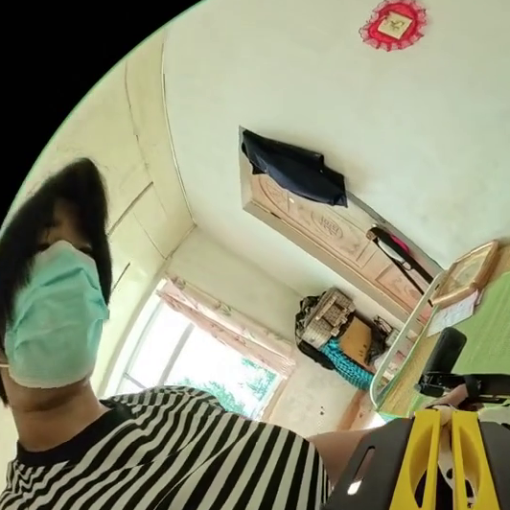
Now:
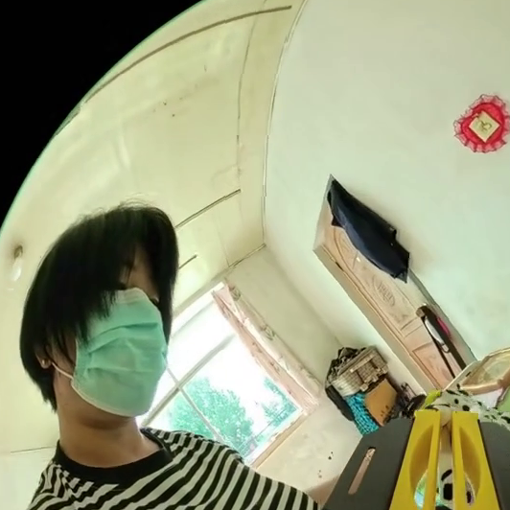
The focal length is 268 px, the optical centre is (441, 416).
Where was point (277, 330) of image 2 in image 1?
[232, 303]
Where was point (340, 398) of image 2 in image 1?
[315, 350]
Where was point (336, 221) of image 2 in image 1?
[257, 169]
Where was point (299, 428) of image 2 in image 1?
[284, 394]
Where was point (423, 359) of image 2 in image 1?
[387, 285]
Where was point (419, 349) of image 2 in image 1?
[381, 276]
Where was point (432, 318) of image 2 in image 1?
[386, 238]
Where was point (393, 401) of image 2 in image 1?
[369, 338]
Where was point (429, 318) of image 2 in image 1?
[383, 238]
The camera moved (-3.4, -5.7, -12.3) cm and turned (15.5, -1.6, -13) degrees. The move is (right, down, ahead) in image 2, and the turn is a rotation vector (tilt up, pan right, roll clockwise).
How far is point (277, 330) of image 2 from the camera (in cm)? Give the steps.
Match in image 1: (232, 303)
Lens distortion: too large to triangulate
Depth ≈ 361.5 cm
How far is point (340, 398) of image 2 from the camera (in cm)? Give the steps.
Match in image 1: (315, 350)
Lens distortion: too large to triangulate
Depth ≈ 370.8 cm
